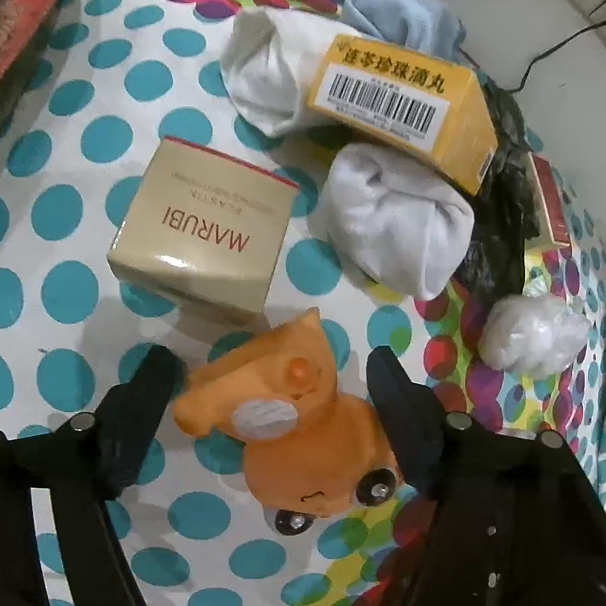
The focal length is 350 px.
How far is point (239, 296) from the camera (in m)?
0.09
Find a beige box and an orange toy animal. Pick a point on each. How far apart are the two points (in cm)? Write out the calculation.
Beige box: pixel (202, 232), depth ≈ 9.0 cm
Orange toy animal: pixel (317, 453), depth ≈ 8.7 cm
Gap across the image ≈ 6.9 cm
Depth gap = 9.0 − 8.7 = 0.3 cm
Straight-line distance = √(gap across the image² + depth gap²) = √(6.9² + 0.3²) = 6.9 cm
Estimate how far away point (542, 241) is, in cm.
16.5
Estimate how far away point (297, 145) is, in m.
0.15
